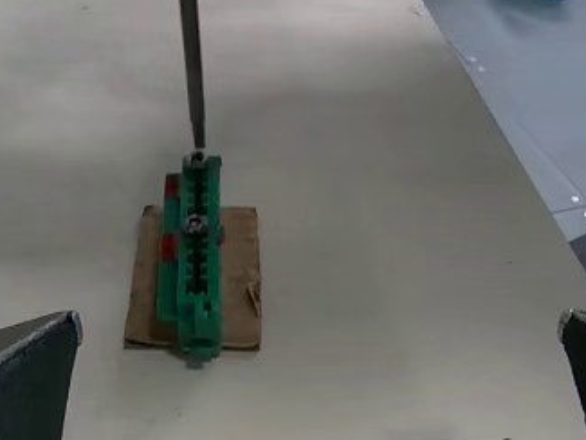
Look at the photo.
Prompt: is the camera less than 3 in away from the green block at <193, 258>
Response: No

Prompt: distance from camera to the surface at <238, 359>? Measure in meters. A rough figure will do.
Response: Approx. 0.14 m

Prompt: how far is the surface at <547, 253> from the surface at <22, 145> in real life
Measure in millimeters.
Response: Approx. 131 mm

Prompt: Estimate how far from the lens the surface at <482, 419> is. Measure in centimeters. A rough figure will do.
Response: Approx. 13 cm

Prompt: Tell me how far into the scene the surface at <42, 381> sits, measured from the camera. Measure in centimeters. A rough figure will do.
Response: Approx. 8 cm

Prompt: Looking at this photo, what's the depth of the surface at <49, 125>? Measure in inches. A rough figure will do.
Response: Approx. 7 in

